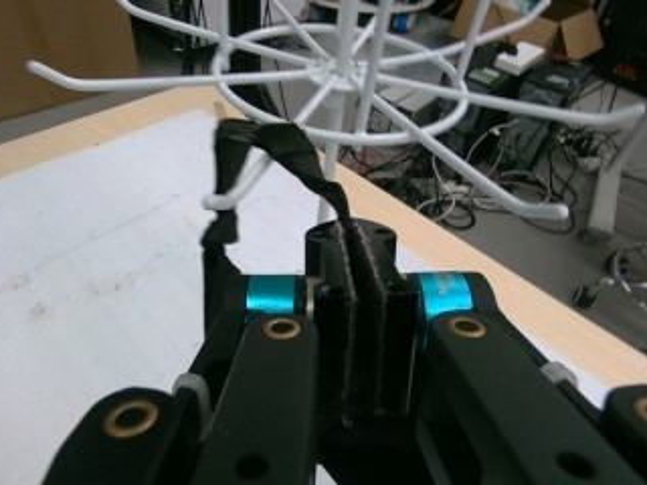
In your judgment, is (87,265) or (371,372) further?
(87,265)

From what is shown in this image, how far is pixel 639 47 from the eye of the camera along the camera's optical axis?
2.16 meters

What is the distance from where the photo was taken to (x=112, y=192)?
41.4 centimetres

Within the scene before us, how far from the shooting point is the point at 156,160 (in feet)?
1.50

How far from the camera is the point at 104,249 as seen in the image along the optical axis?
363 mm

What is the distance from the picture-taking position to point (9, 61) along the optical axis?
5.019 ft

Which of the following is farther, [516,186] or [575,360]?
[516,186]

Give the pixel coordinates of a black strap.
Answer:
(278,152)

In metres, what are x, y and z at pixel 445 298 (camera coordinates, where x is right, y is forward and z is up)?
(0.022, 0.082, -0.010)

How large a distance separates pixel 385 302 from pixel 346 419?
0.02 metres

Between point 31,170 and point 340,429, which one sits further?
point 31,170

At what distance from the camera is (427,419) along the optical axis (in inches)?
3.01

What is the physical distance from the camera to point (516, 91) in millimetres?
1494

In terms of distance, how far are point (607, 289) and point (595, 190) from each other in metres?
0.48

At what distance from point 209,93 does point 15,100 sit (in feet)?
4.91

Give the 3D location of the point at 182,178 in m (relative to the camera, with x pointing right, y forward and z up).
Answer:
(-0.144, 0.442, 0.065)

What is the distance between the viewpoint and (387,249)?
9.8cm

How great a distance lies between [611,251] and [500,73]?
0.66 m
